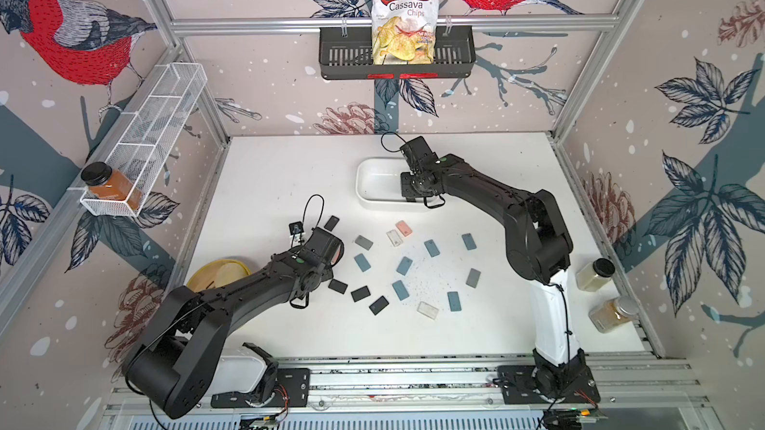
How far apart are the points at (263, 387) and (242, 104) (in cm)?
85.1
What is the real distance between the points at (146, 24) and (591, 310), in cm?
130.7
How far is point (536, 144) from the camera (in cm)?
121.5
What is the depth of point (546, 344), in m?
0.641
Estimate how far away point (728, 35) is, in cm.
66.9
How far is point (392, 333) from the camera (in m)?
0.833
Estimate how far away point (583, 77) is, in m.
1.085
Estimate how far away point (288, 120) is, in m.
1.235
